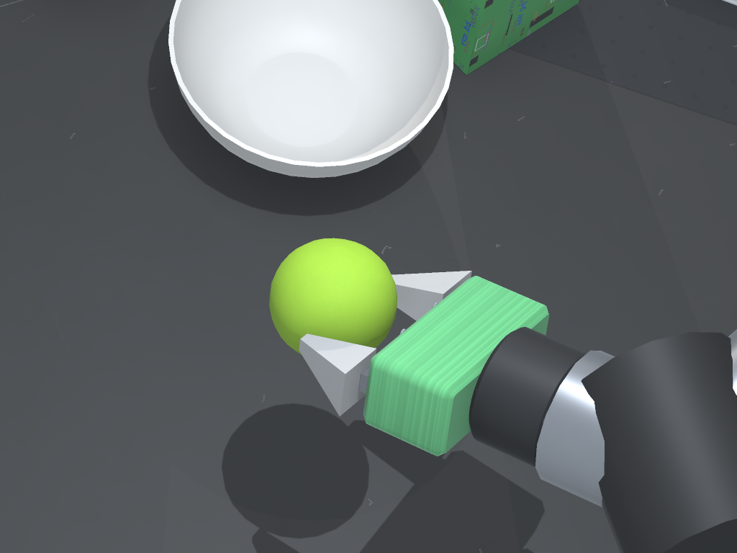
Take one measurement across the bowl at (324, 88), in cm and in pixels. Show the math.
Physical span ≈ 16.5 cm
Opposite edges: (180, 88), (448, 88)
Apparent span = 448 − 180 = 268 px
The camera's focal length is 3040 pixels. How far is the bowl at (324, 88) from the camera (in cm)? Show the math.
Depth = focal length × physical span ÷ apparent span = 3040 × 16.5 ÷ 268 = 187.2 cm
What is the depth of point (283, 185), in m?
1.896
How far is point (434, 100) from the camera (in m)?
1.879
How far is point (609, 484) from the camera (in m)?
1.565
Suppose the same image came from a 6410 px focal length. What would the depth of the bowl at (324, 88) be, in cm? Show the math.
Depth = focal length × physical span ÷ apparent span = 6410 × 16.5 ÷ 268 = 394.6 cm
